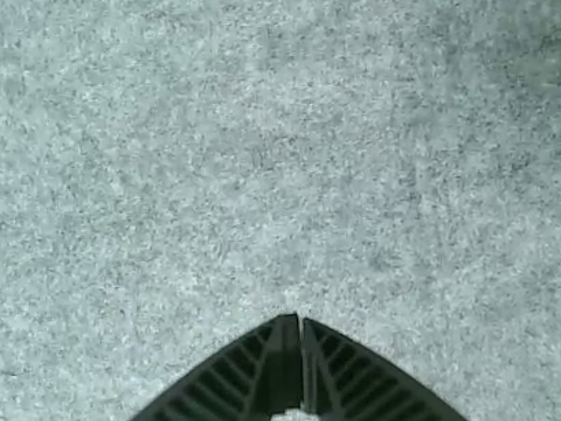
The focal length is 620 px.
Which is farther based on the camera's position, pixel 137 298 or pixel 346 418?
pixel 137 298

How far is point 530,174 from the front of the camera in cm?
22.8

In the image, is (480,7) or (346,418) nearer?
(346,418)

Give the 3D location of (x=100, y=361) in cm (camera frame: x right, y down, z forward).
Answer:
(-8.1, 6.8, 28.8)

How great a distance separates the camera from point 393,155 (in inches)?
9.55

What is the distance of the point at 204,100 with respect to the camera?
263mm

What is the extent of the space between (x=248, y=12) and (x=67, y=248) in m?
0.131

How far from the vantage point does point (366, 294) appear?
25.0 cm

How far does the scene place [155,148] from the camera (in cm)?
27.1

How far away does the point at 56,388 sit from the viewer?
29.5 centimetres

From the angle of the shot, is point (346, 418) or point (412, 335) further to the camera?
point (412, 335)

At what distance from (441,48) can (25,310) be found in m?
0.216

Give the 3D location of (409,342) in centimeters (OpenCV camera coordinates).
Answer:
(5.2, 5.3, 24.6)

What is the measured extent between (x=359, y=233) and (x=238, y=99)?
74 millimetres

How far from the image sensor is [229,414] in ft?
0.333

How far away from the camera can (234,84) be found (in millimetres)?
259

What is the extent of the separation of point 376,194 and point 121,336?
0.132 metres

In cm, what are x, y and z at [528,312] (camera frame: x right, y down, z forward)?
(9.5, 3.9, 23.1)

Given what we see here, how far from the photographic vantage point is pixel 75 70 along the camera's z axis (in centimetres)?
27.6

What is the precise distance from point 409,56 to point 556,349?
4.91 inches

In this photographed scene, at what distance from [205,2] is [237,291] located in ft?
0.396
